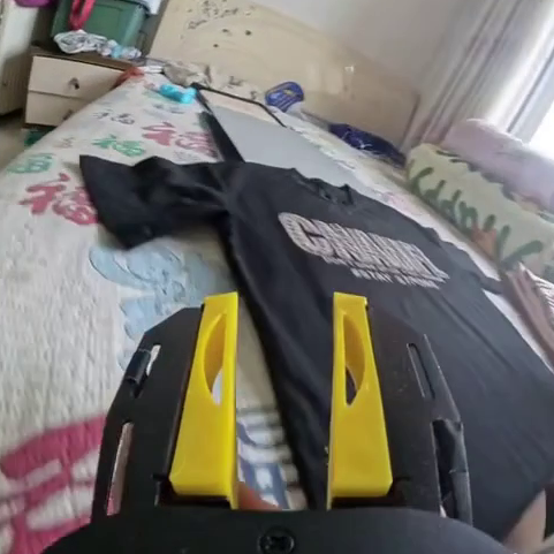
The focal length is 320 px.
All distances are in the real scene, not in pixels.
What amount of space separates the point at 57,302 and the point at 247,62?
3852mm

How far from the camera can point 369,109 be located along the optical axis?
399.5cm

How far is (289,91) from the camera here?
3.59 metres

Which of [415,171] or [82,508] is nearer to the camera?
[82,508]

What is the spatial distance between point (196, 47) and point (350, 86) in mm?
1989

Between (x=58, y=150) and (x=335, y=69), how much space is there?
3825mm

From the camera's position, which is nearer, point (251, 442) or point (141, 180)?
point (251, 442)

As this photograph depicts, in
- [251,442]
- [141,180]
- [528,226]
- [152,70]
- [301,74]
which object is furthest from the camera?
[301,74]

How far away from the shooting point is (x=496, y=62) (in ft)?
9.37

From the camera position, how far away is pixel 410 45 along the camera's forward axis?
3523 millimetres

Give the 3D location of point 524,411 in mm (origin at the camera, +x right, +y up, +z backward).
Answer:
(654, -351, -656)

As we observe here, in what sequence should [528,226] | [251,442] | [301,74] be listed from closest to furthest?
[251,442]
[528,226]
[301,74]

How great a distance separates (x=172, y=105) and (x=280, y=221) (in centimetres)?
144.7

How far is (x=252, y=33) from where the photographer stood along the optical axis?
3.14m

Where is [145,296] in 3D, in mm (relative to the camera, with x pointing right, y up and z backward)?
(-224, -32, -526)

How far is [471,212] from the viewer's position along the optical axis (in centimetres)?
216.8

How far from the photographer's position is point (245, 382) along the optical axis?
0.47 m

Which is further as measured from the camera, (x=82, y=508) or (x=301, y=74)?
(x=301, y=74)

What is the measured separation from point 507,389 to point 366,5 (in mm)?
4456

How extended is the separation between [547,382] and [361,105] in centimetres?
410.5

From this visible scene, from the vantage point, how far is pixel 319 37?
3.32m

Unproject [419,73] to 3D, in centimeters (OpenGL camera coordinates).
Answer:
(197.7, 289.7, -378.8)

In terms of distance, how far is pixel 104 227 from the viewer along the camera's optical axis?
61.0 centimetres
